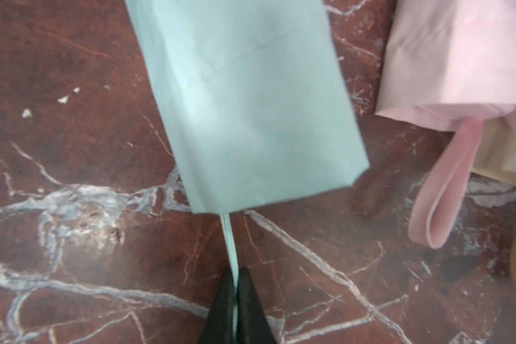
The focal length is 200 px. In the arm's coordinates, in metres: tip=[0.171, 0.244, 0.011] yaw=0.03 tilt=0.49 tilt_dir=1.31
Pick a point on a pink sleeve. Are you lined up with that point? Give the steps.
Pink sleeve: pixel (446, 53)
Where the gripper would land: (235, 273)
Error right in the image ≈ 0.078 m
Error up in the image ≈ 0.092 m
Image right, in the arm's axes = (cos(yaw), sin(yaw)) = (cos(0.03), sin(0.03)) = (1.000, 0.030)
Image up, in the arm's axes = (-sin(yaw), cos(yaw)) = (-0.030, 1.000)
Move = error right · image right + error up · image up = 0.078 · (1.000, 0.030) + 0.092 · (-0.030, 1.000) = (0.075, 0.094) m
New position = tip + move = (0.171, 0.244) + (0.075, 0.094) = (0.246, 0.338) m
Distance to move = √(0.075² + 0.094²) = 0.120 m
Lined up (within 0.02 m)? 0.120 ≥ 0.02, so no
